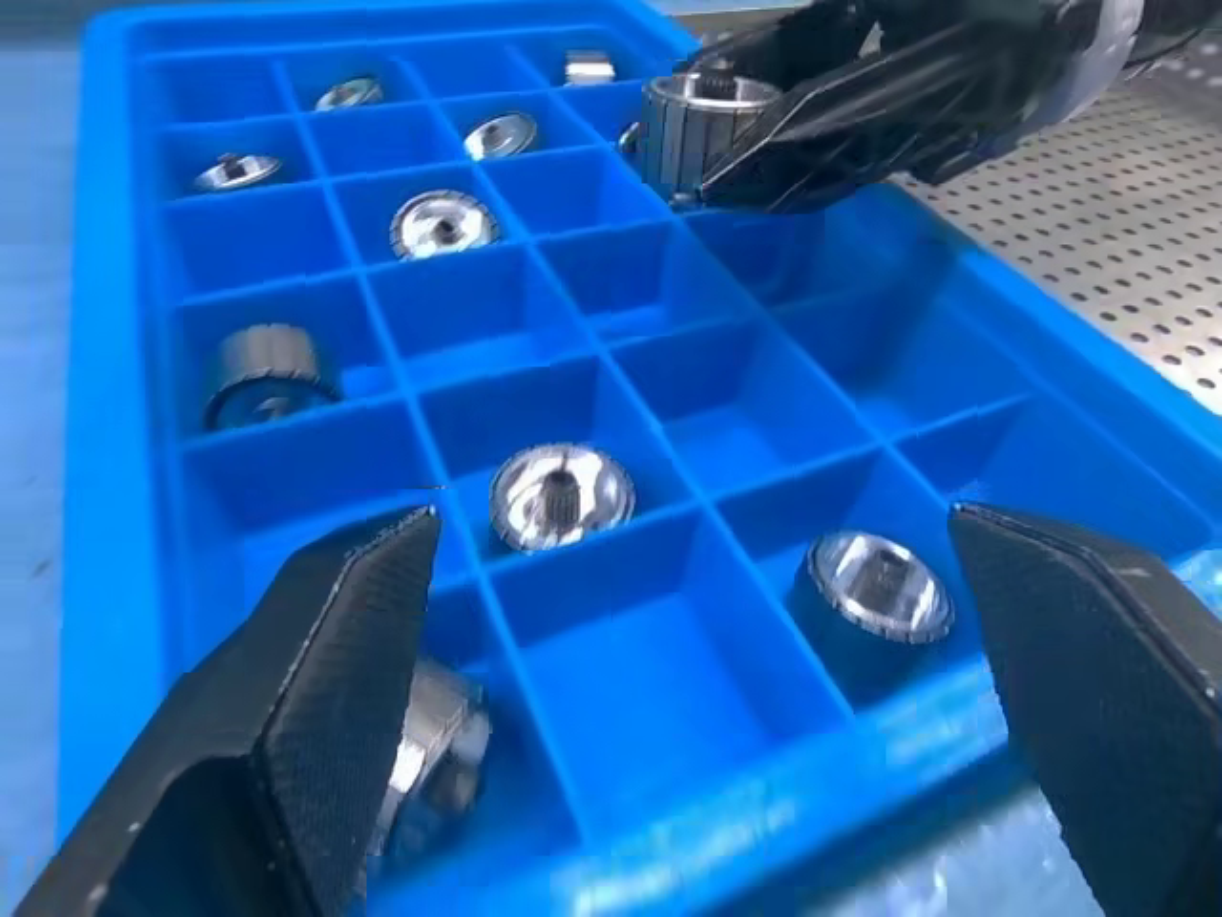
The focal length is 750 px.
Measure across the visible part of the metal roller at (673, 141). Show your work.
Real span ≈ 3.6 cm
Opposite edges: (644, 180), (726, 74)
Span in pixels = sqrt((726 - 644)^2 + (180 - 74)^2) = 134 px
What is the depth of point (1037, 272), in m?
0.342
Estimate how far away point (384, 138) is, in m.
0.297
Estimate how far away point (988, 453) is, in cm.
21.5
